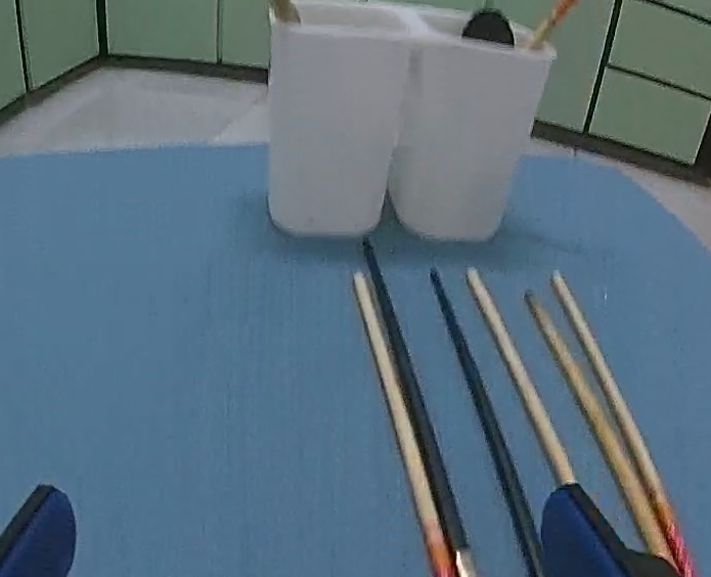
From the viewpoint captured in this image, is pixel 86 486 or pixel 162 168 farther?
pixel 162 168

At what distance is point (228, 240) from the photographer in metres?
0.350

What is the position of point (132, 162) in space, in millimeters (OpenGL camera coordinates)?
(-154, 90, -415)

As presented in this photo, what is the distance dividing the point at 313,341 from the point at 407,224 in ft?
0.387

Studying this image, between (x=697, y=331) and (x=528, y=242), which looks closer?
(x=697, y=331)

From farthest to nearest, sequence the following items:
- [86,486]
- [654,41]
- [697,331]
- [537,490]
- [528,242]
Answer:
1. [654,41]
2. [528,242]
3. [697,331]
4. [537,490]
5. [86,486]

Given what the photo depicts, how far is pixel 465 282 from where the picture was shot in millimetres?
343

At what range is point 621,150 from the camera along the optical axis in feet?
6.001

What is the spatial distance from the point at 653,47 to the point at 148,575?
1896 millimetres

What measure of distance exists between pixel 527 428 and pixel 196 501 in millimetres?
143

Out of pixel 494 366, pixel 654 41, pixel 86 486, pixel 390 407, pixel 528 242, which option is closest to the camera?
pixel 86 486

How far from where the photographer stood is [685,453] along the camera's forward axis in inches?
10.20

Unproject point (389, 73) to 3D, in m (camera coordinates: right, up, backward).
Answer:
(0.018, 0.108, -0.302)

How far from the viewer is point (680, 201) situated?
1.701 meters

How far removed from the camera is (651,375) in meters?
0.300

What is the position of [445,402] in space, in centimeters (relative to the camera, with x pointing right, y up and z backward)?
(4.0, -4.9, -27.1)

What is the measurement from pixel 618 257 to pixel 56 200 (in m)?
0.366

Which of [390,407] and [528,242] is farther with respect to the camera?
[528,242]

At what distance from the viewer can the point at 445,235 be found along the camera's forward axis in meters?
0.375

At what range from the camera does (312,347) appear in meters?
0.289

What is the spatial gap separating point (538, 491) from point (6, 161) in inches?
16.22

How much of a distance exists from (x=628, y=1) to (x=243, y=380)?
5.801 ft

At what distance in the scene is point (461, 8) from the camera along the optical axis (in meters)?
1.712
